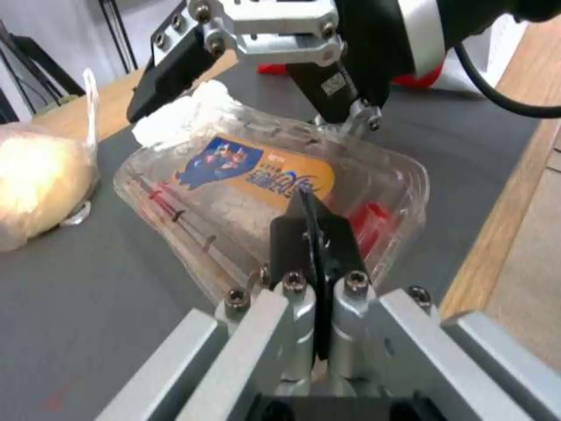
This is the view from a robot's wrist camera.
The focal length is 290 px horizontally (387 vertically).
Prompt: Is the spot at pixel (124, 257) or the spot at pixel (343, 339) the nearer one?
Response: the spot at pixel (343, 339)

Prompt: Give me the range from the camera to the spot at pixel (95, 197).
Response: about 26.9 centimetres

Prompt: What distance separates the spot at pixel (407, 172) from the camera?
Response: about 21.1 centimetres

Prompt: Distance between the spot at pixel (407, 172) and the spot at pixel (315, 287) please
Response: about 14.1 centimetres

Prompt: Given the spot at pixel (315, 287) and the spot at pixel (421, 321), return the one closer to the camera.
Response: the spot at pixel (421, 321)

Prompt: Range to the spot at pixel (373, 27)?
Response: about 12.4 centimetres

